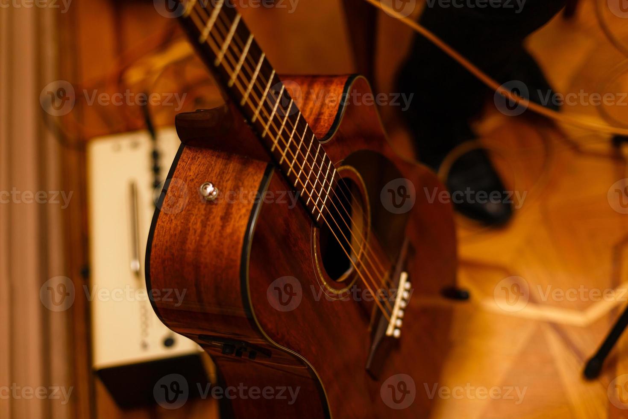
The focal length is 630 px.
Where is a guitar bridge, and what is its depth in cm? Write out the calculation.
Pixel: (392, 323)
Edges: (373, 377), (408, 241)
Span in pixels = √((408 - 373)² + (377 - 241)²) = 140 px
True span ≈ 14.7 cm
Depth = focal length × true span / span in pixels = 630 × 14.7 / 140 = 66.2 cm
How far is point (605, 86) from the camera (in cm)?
88.5
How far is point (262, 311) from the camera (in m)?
0.493
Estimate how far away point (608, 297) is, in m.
0.819
